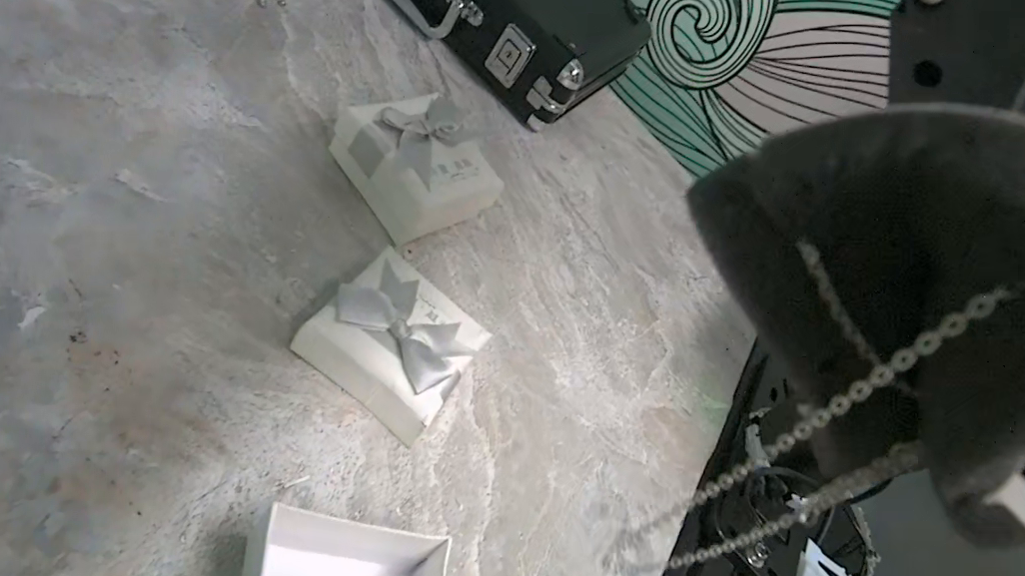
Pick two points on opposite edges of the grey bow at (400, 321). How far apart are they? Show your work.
True size ≈ 6.0 cm
Edges: (363, 286), (457, 374)
Size in pixels = √((457 - 363)² + (374 - 286)²) = 129 px
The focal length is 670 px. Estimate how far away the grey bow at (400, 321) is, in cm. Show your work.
Distance from the camera = focal length × true size / size in pixels = 670 × 6.0 / 129 = 31.2 cm
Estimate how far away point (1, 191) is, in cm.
27.7
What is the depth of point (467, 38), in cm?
51.9
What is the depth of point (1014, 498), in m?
0.101
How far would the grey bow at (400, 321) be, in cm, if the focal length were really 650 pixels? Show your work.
Distance from the camera = focal length × true size / size in pixels = 650 × 6.0 / 129 = 30.2 cm
